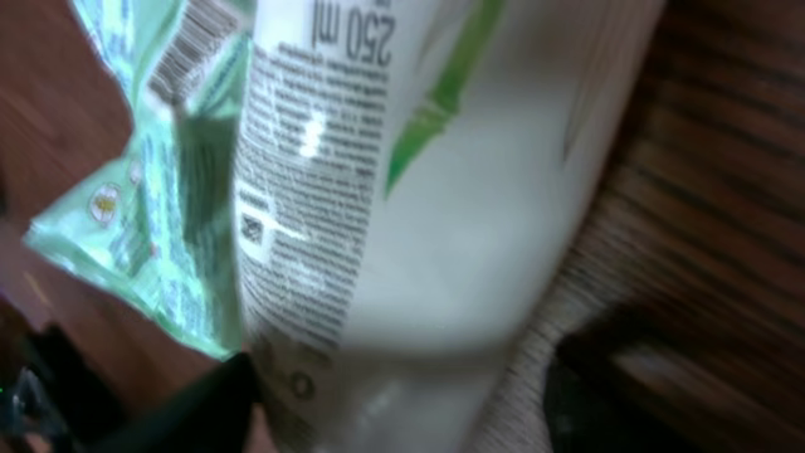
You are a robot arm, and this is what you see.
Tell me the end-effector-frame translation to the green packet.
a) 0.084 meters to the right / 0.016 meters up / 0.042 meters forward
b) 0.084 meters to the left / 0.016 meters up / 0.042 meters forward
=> b
